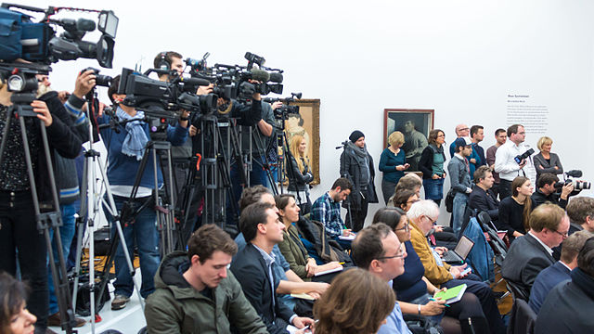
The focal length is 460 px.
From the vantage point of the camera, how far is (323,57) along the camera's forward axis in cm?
704

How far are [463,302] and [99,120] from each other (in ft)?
9.31

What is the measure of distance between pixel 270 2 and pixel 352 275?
5959 mm

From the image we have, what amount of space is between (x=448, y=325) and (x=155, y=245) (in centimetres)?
205

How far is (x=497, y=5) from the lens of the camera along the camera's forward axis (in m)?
7.94

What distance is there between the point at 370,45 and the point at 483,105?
7.45 ft

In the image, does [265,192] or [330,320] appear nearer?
[330,320]

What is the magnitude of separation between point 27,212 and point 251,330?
1199mm

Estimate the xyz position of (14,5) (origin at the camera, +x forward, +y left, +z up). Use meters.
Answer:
(2.12, 1.31, 0.75)

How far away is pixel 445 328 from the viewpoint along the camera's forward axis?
9.86 ft

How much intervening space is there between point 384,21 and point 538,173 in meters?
3.35

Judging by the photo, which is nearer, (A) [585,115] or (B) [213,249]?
(B) [213,249]

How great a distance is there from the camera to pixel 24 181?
2.17 meters

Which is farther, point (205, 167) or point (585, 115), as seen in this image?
point (585, 115)

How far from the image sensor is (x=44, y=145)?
83.5 inches

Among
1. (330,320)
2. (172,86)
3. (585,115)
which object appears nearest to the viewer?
(330,320)

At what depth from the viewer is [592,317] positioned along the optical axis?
206 cm

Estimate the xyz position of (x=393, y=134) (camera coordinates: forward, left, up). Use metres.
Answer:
(7.16, -1.51, 0.51)

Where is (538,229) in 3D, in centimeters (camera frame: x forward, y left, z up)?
(315, -166, -43)

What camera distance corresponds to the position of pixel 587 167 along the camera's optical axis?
27.7 ft

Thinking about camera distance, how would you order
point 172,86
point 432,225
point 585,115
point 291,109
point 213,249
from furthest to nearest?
1. point 585,115
2. point 291,109
3. point 432,225
4. point 172,86
5. point 213,249

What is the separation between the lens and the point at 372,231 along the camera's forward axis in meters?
2.39

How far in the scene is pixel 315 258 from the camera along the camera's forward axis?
3639 millimetres
